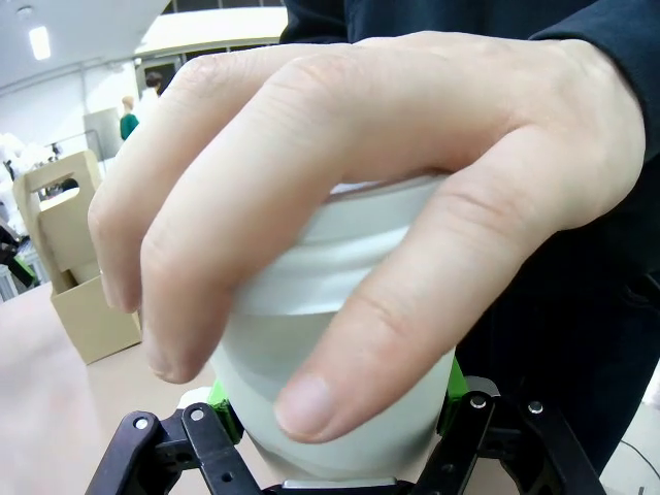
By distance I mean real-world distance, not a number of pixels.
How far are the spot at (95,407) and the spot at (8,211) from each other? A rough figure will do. The 3D distance between the spot at (95,407) and the spot at (8,211) comes to 2744 millimeters.
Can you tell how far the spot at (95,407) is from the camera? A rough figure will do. Along the camera's viewing axis, the spot at (95,407) is 293 millimeters out.
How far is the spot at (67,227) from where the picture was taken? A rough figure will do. The depth of the spot at (67,227) is 387 millimeters.
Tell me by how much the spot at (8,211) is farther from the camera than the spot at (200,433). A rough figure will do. From the viewpoint, the spot at (8,211) is farther than the spot at (200,433) by approximately 1905 millimeters.
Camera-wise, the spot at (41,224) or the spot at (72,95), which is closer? From the camera's viewpoint, the closer of the spot at (41,224) and the spot at (72,95) is the spot at (41,224).
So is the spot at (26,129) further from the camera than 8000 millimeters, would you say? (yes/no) no
